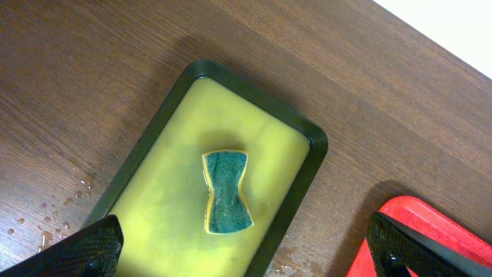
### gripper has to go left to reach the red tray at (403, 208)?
No

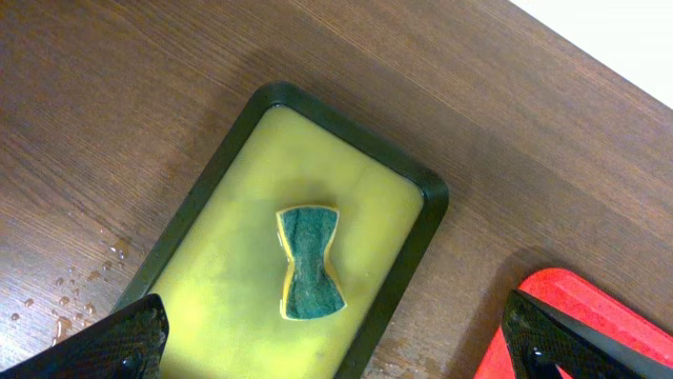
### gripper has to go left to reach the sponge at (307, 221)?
Yes

